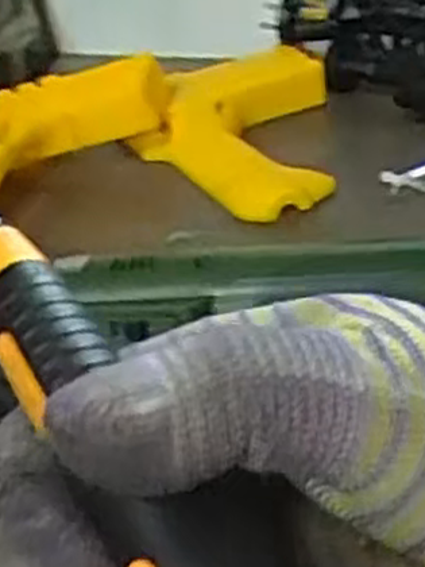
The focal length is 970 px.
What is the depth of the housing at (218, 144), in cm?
53.0
